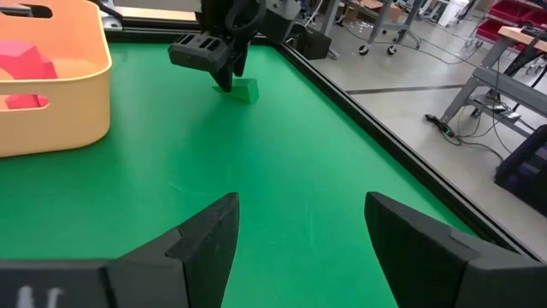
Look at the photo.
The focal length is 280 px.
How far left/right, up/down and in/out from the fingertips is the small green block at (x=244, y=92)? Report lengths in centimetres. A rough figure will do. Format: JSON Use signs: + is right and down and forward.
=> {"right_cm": -5, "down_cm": 0, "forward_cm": 29}
